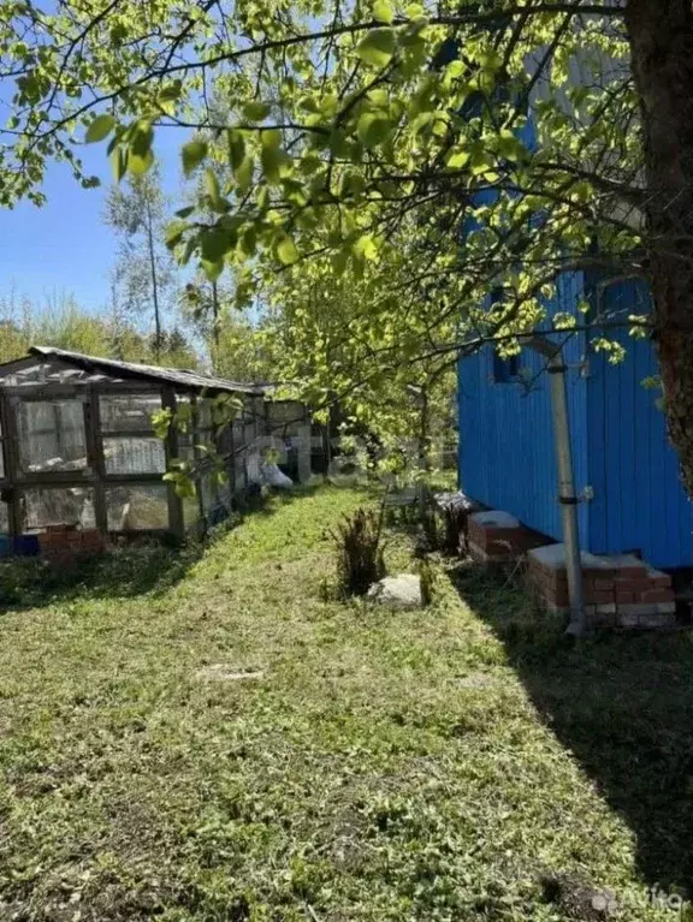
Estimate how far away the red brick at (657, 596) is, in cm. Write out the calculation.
Endpoints: (636, 596), (674, 596)
Real span ≈ 25.9 cm
Span in pixels = 674 - 636 = 38 px
Focal length ≈ 690 px
Distance = focal length · real span / span in pixels = 690 · 25.9 / 38 = 470.3 cm
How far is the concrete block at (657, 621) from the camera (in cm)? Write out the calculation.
Endpoints: (639, 621), (676, 621)
Real span ≈ 25.3 cm
Span in pixels = 676 - 639 = 37 px
Distance = focal length · real span / span in pixels = 690 · 25.3 / 37 = 471.8 cm
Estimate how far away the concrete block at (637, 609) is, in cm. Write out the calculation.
Endpoints: (618, 609), (656, 609)
Real span ≈ 26.1 cm
Span in pixels = 656 - 618 = 38 px
Distance = focal length · real span / span in pixels = 690 · 26.1 / 38 = 473.9 cm
